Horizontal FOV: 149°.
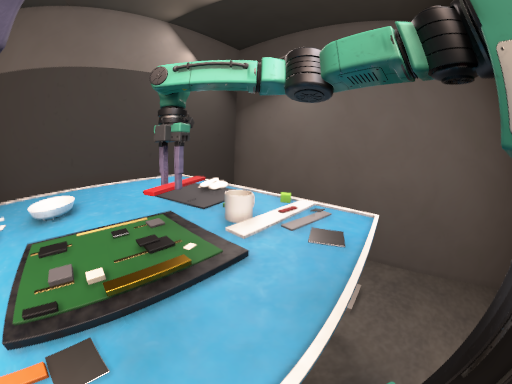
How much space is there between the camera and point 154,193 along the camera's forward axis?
0.354 metres

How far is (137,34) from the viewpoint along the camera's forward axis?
3.878 ft

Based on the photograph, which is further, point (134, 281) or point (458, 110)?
point (458, 110)

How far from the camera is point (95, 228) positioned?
0.460 m

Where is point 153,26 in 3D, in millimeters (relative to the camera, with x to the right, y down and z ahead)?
(-1042, -1683, 1265)

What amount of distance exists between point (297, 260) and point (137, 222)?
19.32 inches

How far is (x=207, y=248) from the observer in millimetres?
428

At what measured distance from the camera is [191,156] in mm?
1923

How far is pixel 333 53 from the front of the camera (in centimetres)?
22.5

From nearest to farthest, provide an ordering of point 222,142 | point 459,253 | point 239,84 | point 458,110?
point 239,84 < point 458,110 < point 459,253 < point 222,142

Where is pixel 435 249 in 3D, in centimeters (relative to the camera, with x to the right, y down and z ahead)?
(161.5, 51.7, 116.1)

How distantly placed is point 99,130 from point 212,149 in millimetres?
1237

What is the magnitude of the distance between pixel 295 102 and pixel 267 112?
374mm

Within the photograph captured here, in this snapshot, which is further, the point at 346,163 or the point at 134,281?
the point at 346,163

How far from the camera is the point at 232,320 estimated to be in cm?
25.3

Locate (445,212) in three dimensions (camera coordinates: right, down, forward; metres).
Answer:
(1.620, 0.175, 1.090)

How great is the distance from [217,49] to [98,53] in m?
1.437

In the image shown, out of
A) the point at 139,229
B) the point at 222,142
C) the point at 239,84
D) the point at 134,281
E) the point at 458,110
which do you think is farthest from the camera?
the point at 222,142

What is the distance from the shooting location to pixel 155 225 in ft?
1.686

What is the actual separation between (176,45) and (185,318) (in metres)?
2.310

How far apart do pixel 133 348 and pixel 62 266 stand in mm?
246

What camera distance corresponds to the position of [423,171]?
1199mm

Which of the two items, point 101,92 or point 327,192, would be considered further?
point 327,192
